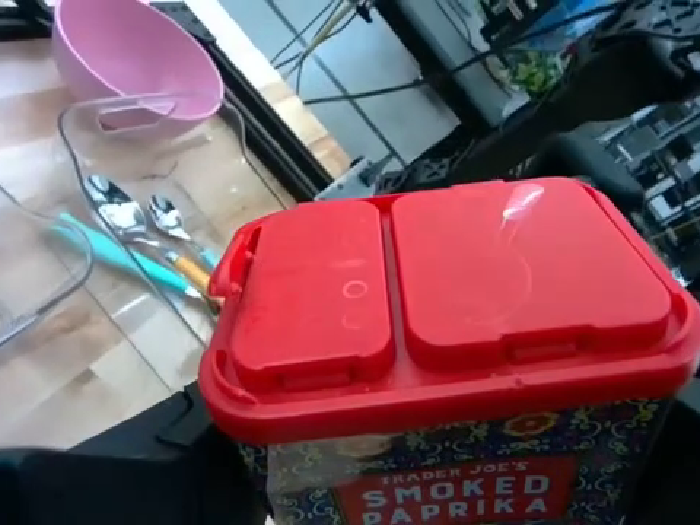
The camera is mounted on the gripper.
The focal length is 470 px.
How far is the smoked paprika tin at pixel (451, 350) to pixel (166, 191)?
0.478 m.

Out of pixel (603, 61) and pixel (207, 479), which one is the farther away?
Pixel (603, 61).

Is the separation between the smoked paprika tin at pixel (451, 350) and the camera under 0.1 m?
Yes.

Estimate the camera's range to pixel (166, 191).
0.487 m.

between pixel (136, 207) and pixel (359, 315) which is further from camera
Pixel (136, 207).

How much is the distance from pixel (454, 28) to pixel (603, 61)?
0.752 m.

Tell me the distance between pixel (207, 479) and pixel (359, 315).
0.030 m.

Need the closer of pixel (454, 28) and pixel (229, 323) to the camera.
Pixel (229, 323).

